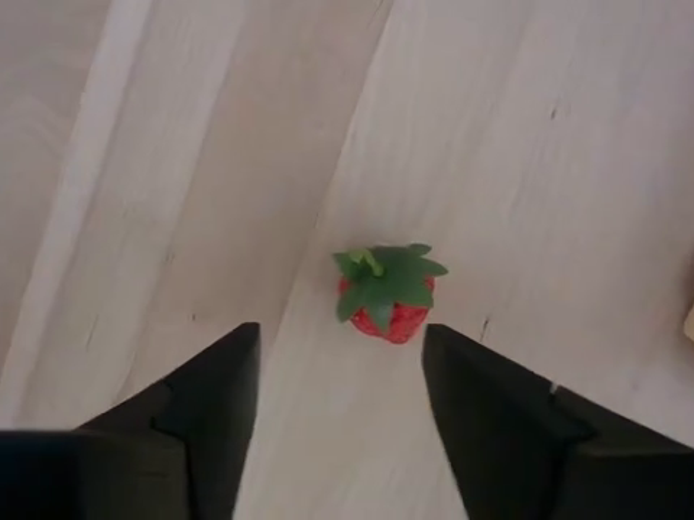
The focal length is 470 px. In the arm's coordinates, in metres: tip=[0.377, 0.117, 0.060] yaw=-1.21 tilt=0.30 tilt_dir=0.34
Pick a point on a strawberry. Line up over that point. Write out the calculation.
Strawberry: at (388, 292)
Spot straight below the gripper: (326, 308)
Gap right in the image ≈ 0.018 m
Gap up in the image ≈ 0.008 m
Image right, in the arm's axes = (cos(yaw), sin(yaw)) = (cos(-1.21), sin(-1.21)) = (0.353, -0.936)
Image up, in the arm's axes = (-sin(yaw), cos(yaw)) = (0.936, 0.353)
Move = gap right * image right + gap up * image up = 0.018 * (0.353, -0.936) + 0.008 * (0.936, 0.353) = (0.014, -0.014) m
New position = tip + move = (0.377, 0.117) + (0.014, -0.014) = (0.391, 0.103) m
Distance to move = sqrt(0.014^2 + (-0.014)^2) = 0.01980 m
Lined up before moving (within 0.02 m)? 0.01980 < 0.02, so yes
